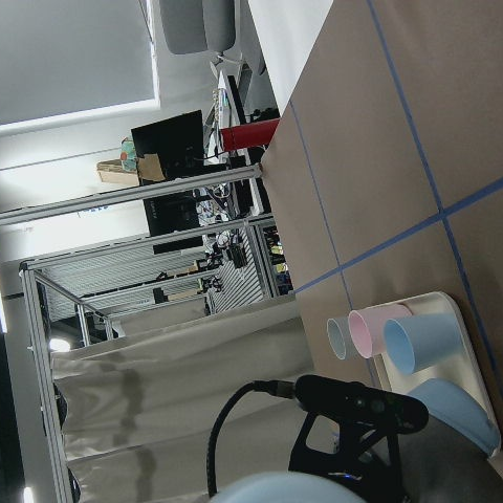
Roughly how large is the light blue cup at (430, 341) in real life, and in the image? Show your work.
Physical size ≈ 9.5 cm
Edges: (387, 349), (460, 336)
Size in pixels = √((460 - 387)² + (349 - 336)²) = 74 px
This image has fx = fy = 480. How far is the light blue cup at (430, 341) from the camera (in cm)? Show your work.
Depth = focal length × physical size / size in pixels = 480 × 9.5 / 74 = 61.6 cm
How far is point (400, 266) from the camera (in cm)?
76.5
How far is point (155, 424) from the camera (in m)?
1.861
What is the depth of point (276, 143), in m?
1.265
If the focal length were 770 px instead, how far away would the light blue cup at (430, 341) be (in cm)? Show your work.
Depth = focal length × physical size / size in pixels = 770 × 9.5 / 74 = 98.9 cm
